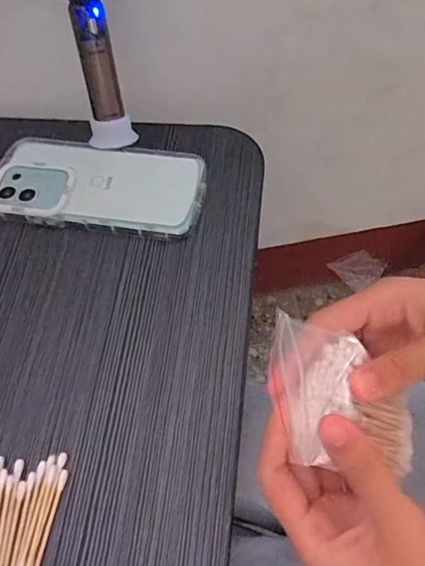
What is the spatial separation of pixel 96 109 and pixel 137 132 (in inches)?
1.56

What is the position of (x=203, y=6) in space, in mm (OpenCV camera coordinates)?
(-7, -240, 436)

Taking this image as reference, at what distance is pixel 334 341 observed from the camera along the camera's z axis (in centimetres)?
24.8

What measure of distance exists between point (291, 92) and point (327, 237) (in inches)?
11.57

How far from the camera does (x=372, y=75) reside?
499mm

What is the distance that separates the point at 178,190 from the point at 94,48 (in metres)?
0.119

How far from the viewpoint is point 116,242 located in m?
0.374

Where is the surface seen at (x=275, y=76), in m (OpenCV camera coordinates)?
(0.064, -0.205, 0.495)

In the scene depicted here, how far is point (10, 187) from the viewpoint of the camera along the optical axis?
392 mm

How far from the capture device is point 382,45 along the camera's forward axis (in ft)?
1.557

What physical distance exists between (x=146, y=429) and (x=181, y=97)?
1.161 ft

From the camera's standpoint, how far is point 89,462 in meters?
0.295

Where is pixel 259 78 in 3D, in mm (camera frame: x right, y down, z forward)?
(49, -204, 497)

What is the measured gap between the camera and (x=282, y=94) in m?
0.512

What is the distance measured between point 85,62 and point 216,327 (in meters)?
0.224

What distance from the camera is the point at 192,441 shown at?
0.985 ft

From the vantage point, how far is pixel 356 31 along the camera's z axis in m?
0.454

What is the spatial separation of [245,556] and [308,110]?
0.435 meters
